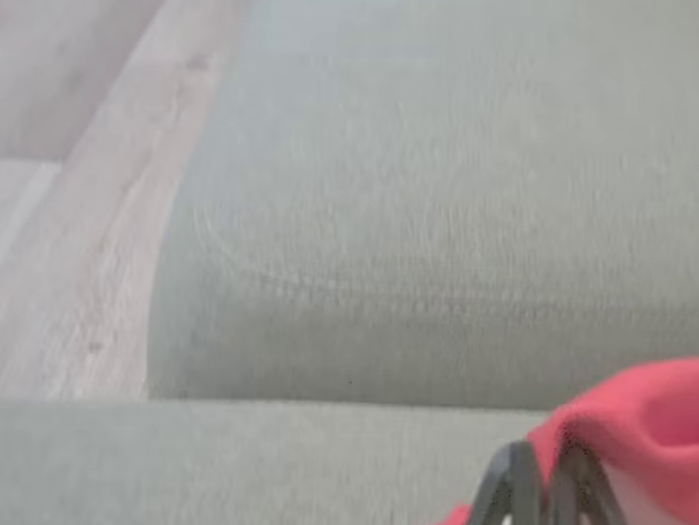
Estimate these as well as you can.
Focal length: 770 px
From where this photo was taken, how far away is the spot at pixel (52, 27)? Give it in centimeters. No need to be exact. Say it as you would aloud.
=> one hundred forty-nine centimetres
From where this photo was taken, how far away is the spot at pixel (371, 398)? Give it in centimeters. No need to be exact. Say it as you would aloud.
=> forty-one centimetres
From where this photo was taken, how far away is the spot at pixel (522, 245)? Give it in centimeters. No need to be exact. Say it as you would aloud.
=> forty-two centimetres
